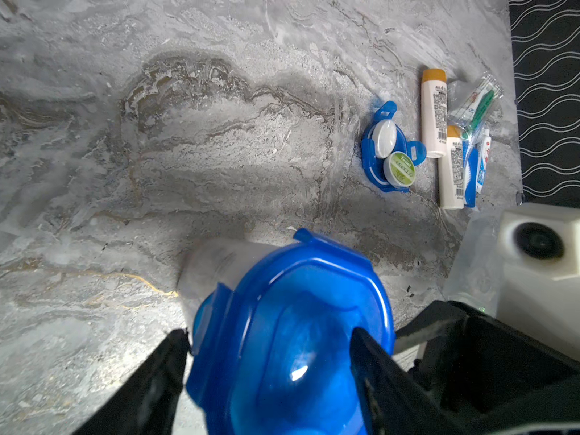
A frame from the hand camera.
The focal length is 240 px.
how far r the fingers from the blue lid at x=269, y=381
1.4 cm, roughly.
